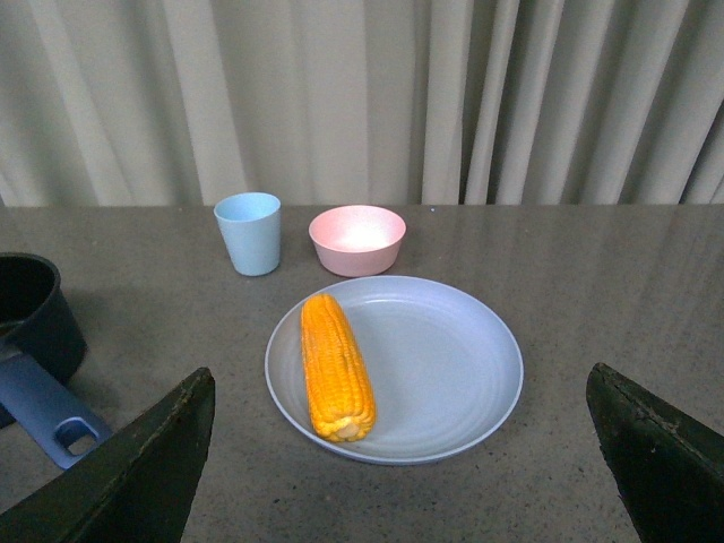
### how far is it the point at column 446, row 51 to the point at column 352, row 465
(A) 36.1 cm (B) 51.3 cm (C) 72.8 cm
(B) 51.3 cm

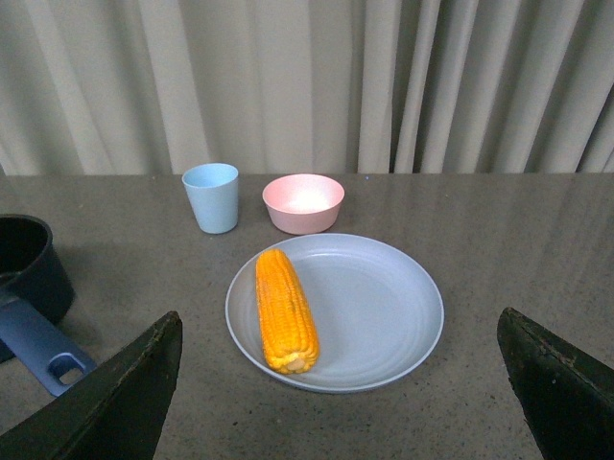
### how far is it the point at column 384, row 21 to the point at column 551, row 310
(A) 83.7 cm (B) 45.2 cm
(B) 45.2 cm

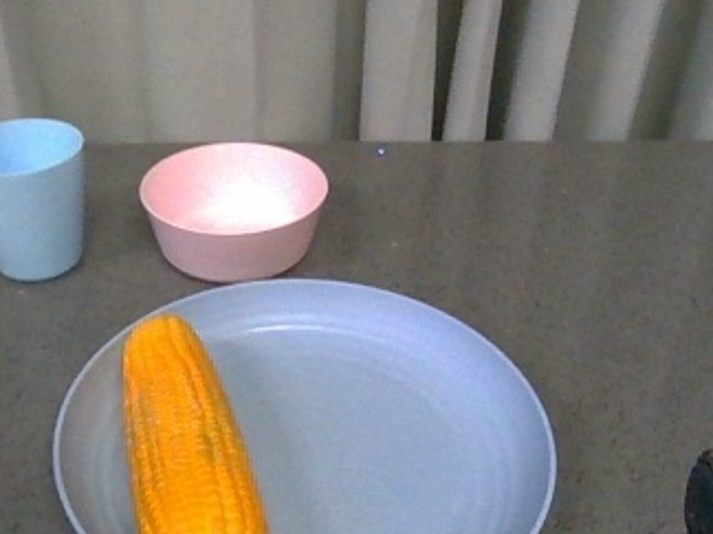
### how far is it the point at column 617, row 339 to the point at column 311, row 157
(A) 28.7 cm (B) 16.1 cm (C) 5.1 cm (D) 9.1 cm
(A) 28.7 cm

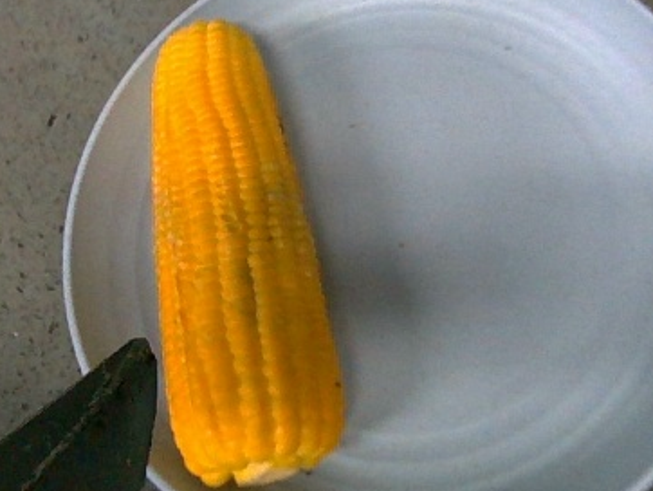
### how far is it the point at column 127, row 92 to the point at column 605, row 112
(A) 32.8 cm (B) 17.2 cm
(B) 17.2 cm

